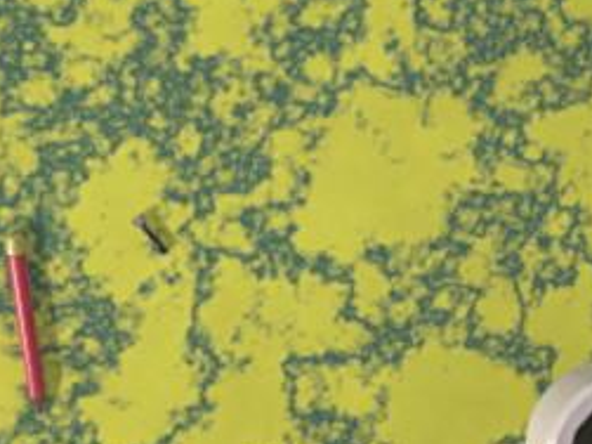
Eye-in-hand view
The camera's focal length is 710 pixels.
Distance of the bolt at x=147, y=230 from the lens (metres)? Around 0.345 m
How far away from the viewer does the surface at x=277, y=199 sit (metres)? Around 0.367 m
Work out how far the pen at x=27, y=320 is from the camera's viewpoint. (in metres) Around 0.333 m
